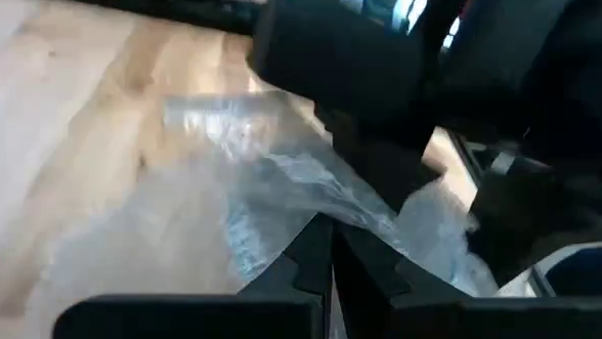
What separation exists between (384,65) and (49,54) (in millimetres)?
338

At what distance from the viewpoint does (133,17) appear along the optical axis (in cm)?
38.4

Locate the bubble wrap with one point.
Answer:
(312,207)

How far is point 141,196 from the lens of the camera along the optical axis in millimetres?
225

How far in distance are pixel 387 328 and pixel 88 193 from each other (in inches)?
8.80

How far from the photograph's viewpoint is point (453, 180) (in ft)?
1.07

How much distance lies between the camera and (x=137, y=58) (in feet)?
1.09

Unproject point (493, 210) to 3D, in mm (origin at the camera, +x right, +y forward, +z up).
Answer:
(83, 140, -18)

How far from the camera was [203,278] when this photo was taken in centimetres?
18.5

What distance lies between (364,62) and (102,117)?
0.25 metres

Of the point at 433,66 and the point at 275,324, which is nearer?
the point at 275,324

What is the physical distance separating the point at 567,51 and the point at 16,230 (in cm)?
26.7

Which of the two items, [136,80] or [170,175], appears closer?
[170,175]

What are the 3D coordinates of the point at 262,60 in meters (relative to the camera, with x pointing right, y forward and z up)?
(-0.010, 0.088, 0.029)

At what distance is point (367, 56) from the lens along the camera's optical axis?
0.09 m

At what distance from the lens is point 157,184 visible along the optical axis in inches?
9.22

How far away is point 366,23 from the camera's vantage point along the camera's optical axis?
88 millimetres

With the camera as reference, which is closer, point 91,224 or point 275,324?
point 275,324
